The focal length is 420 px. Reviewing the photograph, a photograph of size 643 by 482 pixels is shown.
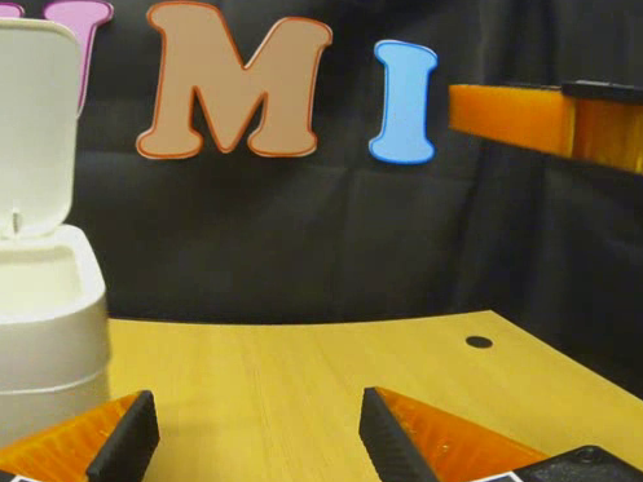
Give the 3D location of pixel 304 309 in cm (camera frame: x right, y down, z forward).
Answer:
(-3.1, 15.6, 80.7)

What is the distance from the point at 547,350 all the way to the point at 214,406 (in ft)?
2.031

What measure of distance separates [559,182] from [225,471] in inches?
34.87

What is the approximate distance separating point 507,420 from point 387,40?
74.8cm

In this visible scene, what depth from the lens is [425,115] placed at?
2.483ft

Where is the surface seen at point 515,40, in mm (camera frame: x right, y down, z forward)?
(474, -504, 770)

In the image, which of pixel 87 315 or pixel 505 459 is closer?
pixel 505 459

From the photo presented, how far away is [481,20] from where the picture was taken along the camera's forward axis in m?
0.737

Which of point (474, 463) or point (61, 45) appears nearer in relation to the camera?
point (474, 463)

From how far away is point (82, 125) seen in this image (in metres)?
0.552

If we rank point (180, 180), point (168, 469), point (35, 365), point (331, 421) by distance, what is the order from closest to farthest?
point (35, 365) → point (168, 469) → point (331, 421) → point (180, 180)

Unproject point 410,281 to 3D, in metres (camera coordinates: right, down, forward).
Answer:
(0.196, 0.101, 0.877)

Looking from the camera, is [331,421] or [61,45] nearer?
[61,45]

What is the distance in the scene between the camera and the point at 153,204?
639mm

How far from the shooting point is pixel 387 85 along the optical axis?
0.710m

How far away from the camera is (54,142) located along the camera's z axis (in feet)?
0.845

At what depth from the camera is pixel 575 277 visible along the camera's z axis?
766 mm

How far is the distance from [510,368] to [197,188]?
25.48 inches

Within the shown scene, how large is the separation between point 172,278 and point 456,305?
645mm

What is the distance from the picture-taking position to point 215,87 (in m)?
0.611

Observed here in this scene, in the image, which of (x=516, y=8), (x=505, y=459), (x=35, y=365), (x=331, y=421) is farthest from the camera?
(x=516, y=8)

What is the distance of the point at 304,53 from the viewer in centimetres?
64.4

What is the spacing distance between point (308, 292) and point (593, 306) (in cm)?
60.8
